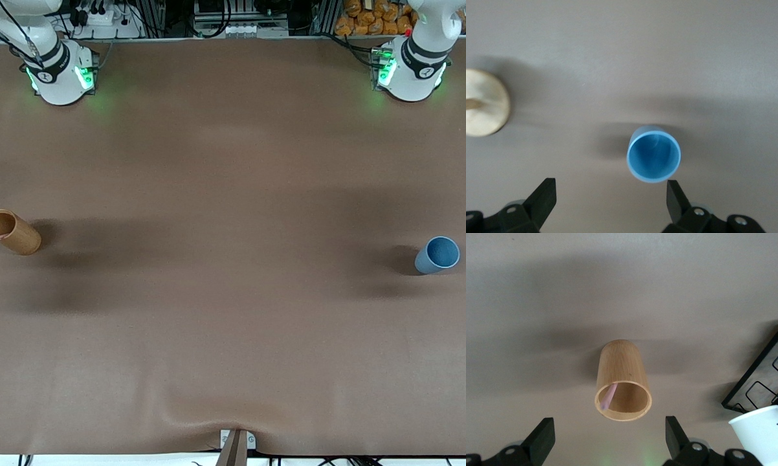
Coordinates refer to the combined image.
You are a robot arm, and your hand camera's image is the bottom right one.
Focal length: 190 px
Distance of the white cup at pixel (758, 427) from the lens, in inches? 12.8 in
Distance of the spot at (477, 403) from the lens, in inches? 16.6 in
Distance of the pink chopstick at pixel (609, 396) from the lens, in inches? 9.9 in
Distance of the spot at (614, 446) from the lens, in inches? 20.6 in
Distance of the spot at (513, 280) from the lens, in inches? 11.8 in
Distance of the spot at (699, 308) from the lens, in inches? 13.3 in
